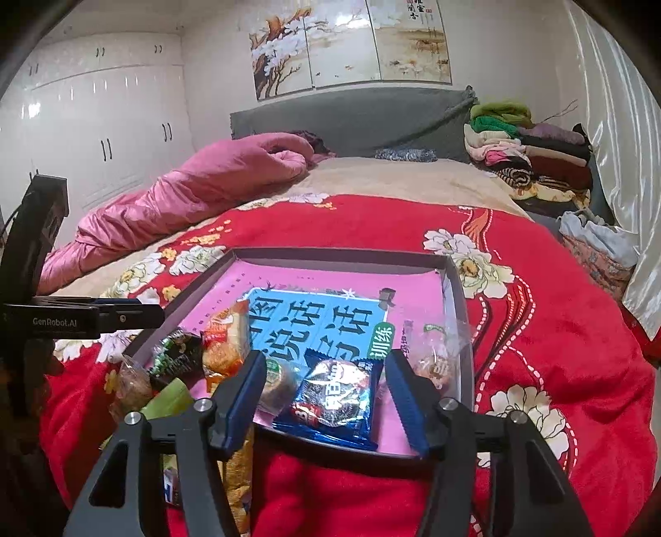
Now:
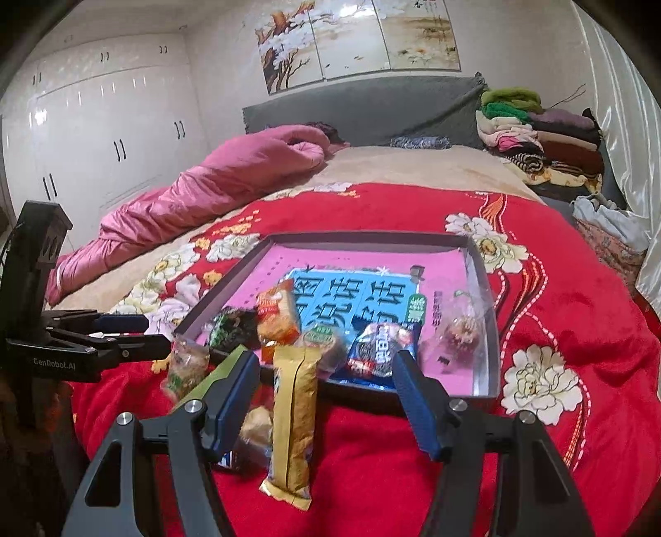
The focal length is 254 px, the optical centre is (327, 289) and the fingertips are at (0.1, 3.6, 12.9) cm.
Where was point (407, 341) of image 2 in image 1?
[362, 385]
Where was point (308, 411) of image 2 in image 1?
[242, 460]
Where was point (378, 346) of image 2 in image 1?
[329, 389]
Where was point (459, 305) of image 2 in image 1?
[429, 342]
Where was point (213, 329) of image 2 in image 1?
[159, 354]
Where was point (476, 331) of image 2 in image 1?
[448, 374]
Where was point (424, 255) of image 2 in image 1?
[397, 276]
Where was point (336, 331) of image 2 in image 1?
[284, 367]
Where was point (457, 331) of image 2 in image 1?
[424, 375]
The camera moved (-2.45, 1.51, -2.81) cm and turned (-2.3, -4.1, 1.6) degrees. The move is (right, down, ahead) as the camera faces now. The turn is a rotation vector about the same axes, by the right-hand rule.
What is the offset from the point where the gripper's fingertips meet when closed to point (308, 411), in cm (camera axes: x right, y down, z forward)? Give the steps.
Same point in image 1: (242, 460)
Lens distortion: too large to triangulate
Estimated depth ≈ 14.8 cm
Right of the camera ≈ -1.3 cm
Down from the camera ≈ 7.8 cm
From the fingertips = (right, down, depth) − fingertips = (-1.3, 7.8, 14.8) − (0.1, 3.6, 12.9) = (-1.4, 4.2, 1.9) cm
Would the fingertips close on that exact spot? no
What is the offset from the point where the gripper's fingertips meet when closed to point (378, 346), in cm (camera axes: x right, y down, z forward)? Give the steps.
Same point in image 1: (329, 389)
Lens distortion: too large to triangulate
Estimated depth ≈ 18.6 cm
Right of the camera ≈ 3.8 cm
Down from the camera ≈ 4.4 cm
From the fingertips = (right, down, depth) − fingertips = (3.8, 4.4, 18.6) − (0.1, 3.6, 12.9) = (3.7, 0.8, 5.7) cm
Would the fingertips close on that exact spot? no
